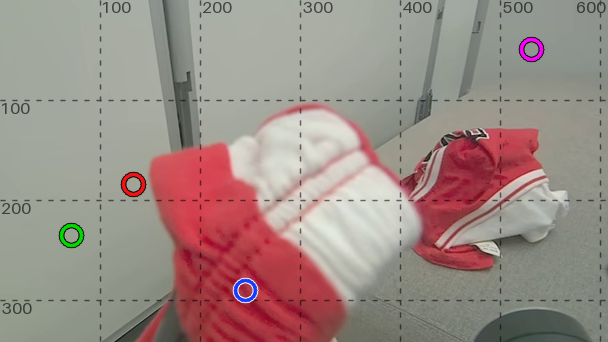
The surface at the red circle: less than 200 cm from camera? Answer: Yes
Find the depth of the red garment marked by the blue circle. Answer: 5.7 cm
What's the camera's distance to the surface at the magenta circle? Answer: 134.2 cm
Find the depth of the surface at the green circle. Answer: 59.2 cm
